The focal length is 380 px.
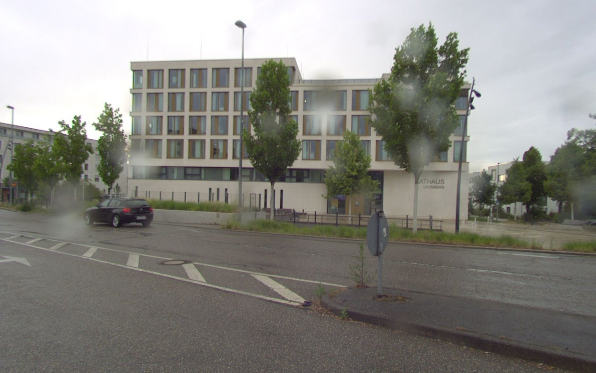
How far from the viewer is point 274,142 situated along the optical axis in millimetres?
17265

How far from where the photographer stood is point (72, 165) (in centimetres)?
2850

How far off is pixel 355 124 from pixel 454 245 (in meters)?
40.3

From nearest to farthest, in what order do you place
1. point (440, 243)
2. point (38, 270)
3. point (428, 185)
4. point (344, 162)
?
1. point (38, 270)
2. point (440, 243)
3. point (344, 162)
4. point (428, 185)

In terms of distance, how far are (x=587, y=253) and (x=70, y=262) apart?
13245 mm

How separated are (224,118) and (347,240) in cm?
4339

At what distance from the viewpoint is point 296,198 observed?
53.1m

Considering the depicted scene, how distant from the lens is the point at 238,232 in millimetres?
16835

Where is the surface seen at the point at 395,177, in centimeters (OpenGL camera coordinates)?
(1311, 119, -5210)

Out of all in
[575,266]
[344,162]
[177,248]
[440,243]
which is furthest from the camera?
[344,162]

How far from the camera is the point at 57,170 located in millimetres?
31878

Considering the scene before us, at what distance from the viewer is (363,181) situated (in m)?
27.8

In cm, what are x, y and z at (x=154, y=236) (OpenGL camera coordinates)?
(-557, -189, -1463)

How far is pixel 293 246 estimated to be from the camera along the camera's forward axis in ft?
39.6

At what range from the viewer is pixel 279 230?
672 inches

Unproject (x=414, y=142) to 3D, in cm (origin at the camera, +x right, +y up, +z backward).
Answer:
(461, 167, -1529)

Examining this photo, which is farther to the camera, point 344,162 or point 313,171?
point 313,171

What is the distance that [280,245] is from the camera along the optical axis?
40.4ft

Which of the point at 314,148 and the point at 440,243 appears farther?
the point at 314,148

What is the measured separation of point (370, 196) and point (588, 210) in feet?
156

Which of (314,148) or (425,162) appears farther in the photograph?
(314,148)

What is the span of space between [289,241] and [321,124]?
1554 inches

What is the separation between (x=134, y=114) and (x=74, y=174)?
92.8ft
